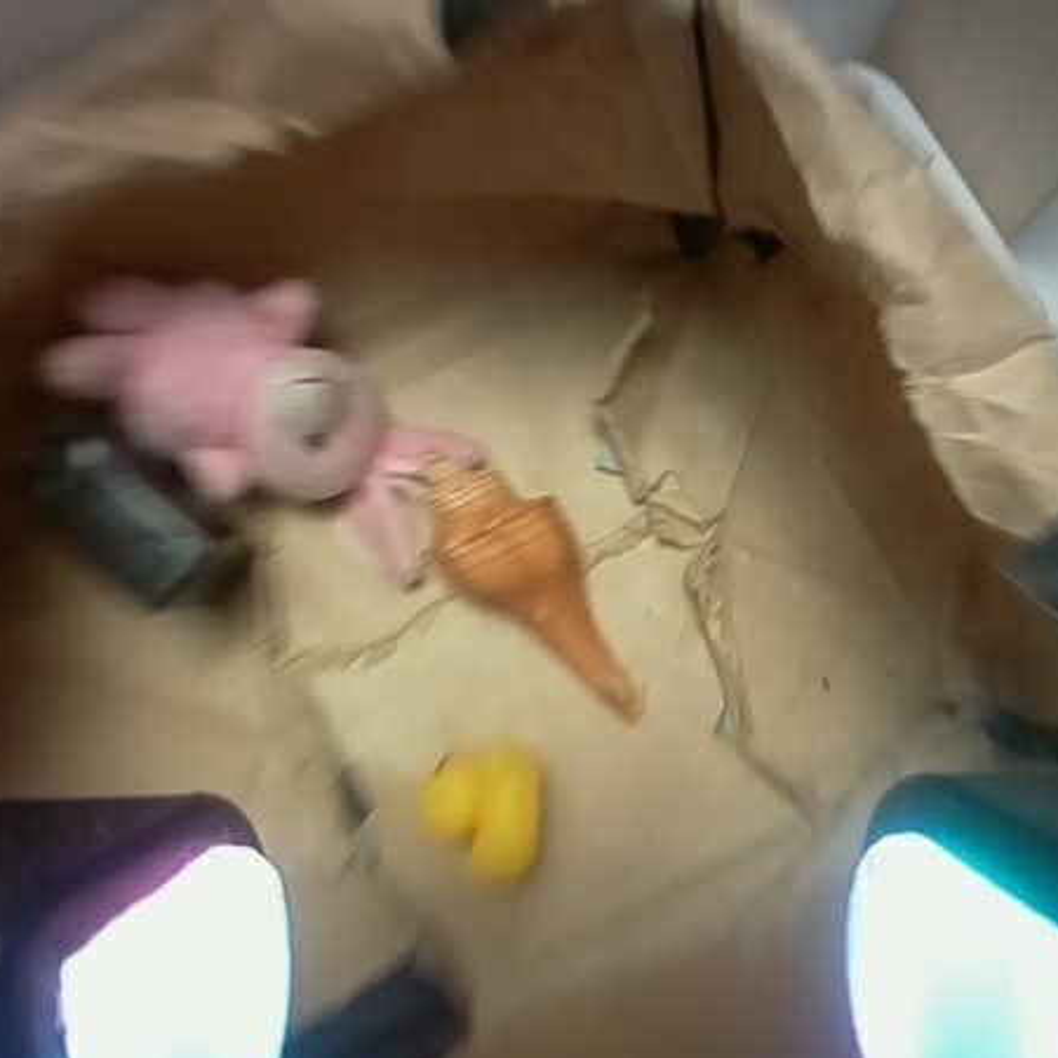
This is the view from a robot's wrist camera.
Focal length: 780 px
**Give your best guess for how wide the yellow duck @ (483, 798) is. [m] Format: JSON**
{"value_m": 0.029}

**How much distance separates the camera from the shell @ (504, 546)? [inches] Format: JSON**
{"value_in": 7.4}

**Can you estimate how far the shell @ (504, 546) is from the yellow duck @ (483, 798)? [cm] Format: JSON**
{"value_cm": 6.1}

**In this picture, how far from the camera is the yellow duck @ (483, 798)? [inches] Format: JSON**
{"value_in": 7.3}

